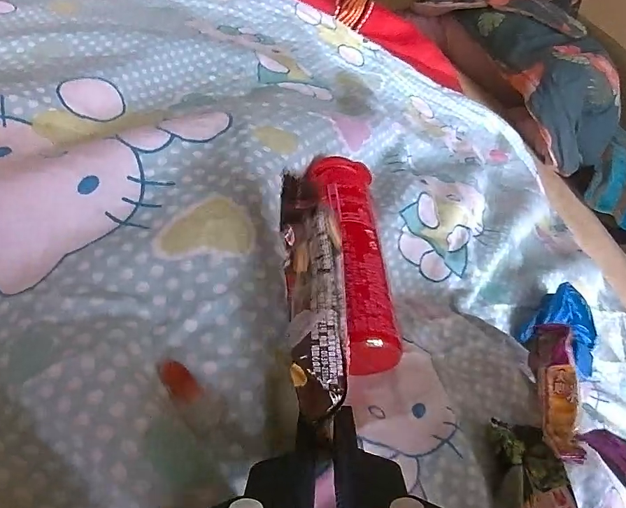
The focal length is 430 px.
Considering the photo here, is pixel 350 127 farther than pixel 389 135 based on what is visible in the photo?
No

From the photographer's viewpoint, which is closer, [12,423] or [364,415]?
[12,423]

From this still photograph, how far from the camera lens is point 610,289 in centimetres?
42.0

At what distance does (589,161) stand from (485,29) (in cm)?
51.7

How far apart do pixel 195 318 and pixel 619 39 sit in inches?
95.31

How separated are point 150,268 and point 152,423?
49 millimetres

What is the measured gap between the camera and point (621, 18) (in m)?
1.548

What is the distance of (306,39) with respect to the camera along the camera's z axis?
0.357 meters

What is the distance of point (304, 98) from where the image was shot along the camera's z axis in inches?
9.85

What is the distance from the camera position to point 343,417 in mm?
105

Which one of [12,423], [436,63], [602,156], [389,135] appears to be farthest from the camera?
[602,156]

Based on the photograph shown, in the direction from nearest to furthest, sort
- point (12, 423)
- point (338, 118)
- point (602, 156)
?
point (12, 423) → point (338, 118) → point (602, 156)

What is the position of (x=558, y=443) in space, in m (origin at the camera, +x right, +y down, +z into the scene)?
(0.110, 0.080, 0.155)

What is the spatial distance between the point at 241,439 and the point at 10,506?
64mm

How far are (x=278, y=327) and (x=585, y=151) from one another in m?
1.125

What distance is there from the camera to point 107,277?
119mm

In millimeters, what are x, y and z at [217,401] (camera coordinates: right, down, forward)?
(-26, 39, 110)

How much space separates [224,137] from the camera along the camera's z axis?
16.9 cm

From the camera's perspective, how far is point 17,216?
0.113m

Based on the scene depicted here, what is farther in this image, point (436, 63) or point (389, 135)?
point (436, 63)

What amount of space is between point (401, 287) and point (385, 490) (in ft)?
0.448

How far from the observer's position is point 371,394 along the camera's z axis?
0.505 feet

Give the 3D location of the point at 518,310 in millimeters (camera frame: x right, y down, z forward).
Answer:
(143, 35, 274)
